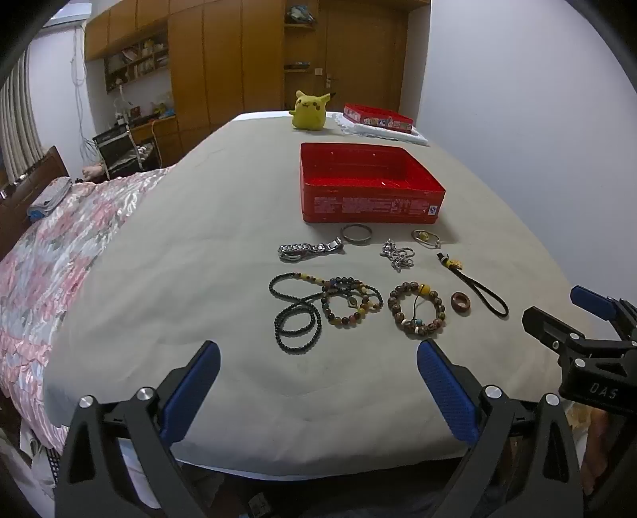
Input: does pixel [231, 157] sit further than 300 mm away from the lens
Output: yes
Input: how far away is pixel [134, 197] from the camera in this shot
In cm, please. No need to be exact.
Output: 111 cm
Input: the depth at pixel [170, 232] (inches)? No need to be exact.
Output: 15 in
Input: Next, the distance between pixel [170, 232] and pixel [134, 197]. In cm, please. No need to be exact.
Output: 118 cm
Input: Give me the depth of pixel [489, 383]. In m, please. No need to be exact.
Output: 0.20 m
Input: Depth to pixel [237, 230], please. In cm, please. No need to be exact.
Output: 37 cm
